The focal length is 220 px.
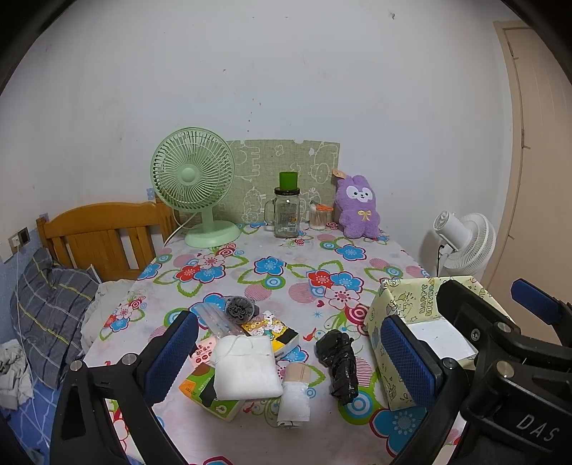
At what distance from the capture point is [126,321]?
316mm

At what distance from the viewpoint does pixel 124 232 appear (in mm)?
708

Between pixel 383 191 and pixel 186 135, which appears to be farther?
pixel 383 191

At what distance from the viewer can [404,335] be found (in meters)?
0.09

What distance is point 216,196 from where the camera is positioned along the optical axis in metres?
0.52

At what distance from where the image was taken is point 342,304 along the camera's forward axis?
1.275 feet

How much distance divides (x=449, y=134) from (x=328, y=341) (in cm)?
96.0

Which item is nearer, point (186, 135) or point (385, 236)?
point (186, 135)

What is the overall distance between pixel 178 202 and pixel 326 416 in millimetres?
536

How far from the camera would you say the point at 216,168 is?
1.545 feet

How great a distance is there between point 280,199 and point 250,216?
0.629 feet

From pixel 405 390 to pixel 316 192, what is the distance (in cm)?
66.2

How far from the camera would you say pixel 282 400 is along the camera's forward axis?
211mm

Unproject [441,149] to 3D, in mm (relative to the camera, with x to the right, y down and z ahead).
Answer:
(636, -419, 681)

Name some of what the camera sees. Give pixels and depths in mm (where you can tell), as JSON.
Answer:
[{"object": "white roll", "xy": [294, 397], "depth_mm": 212}, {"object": "white cloth pouch", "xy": [247, 368], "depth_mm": 220}, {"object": "black plastic roll", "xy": [338, 365], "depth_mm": 235}, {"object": "yellow cartoon packet", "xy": [274, 331], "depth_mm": 305}, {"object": "cotton swab pot", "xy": [318, 216], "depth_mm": 690}, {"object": "glass jar mug", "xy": [286, 213]}]

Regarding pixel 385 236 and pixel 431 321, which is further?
pixel 385 236

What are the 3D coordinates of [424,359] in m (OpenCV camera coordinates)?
(0.056, 0.045, 0.069)

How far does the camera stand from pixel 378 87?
573 millimetres
